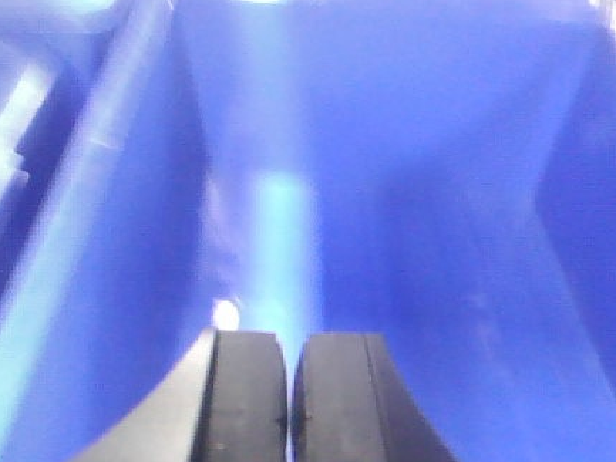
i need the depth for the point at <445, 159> Approx. 60 centimeters
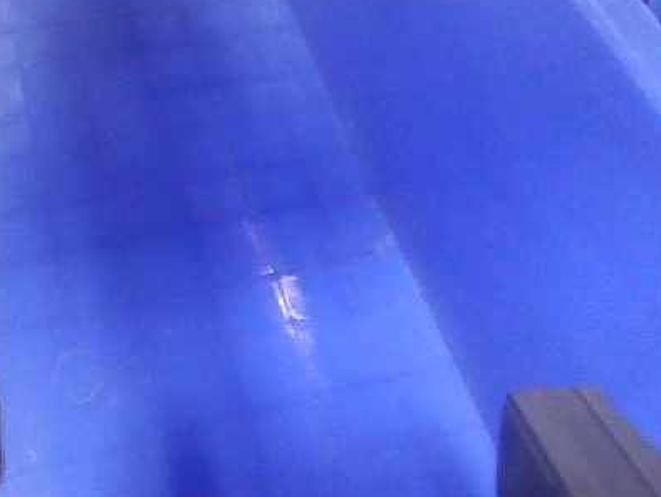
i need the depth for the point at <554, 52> Approx. 25 centimeters
